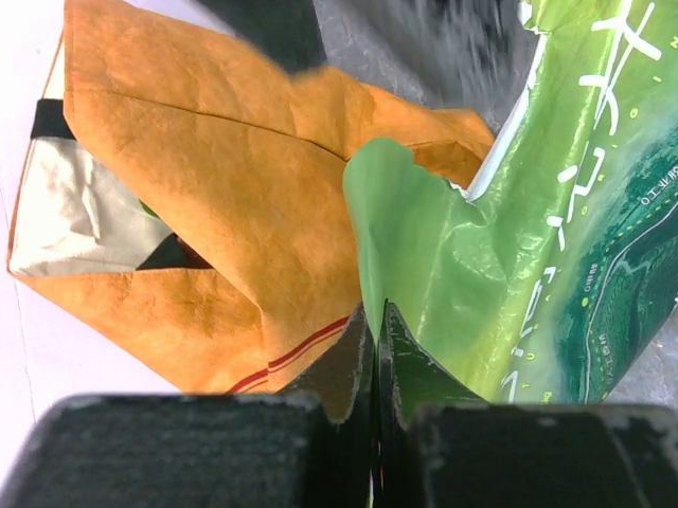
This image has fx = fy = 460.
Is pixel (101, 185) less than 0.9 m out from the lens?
Yep
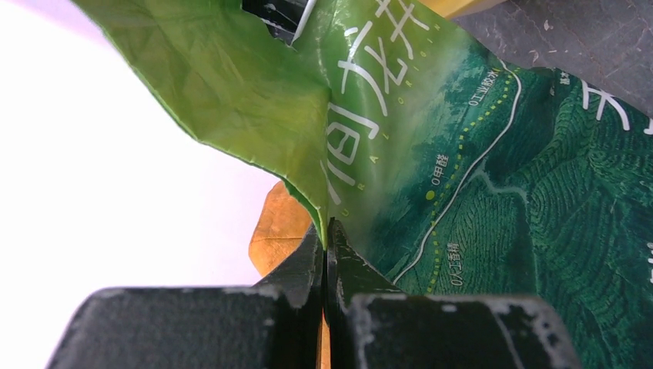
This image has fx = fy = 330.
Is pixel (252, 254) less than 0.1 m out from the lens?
Nope
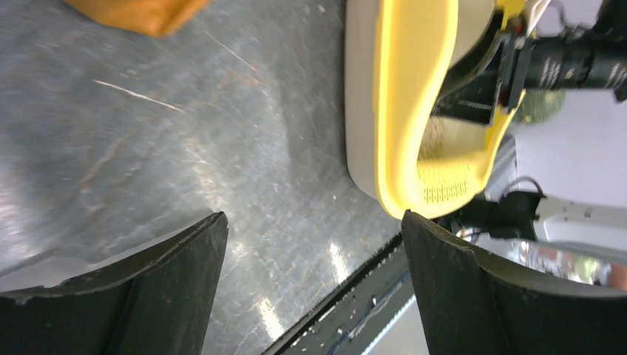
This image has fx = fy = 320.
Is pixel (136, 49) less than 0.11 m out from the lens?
Nope
